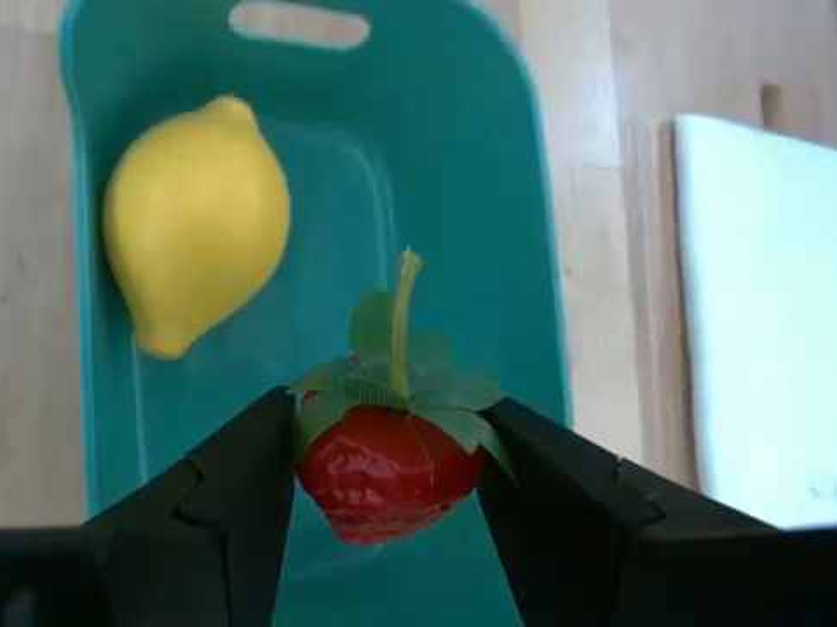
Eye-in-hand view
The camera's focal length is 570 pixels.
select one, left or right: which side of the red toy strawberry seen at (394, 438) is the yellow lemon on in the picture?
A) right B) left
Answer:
B
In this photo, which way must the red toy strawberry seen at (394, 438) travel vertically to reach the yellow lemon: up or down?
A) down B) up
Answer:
B
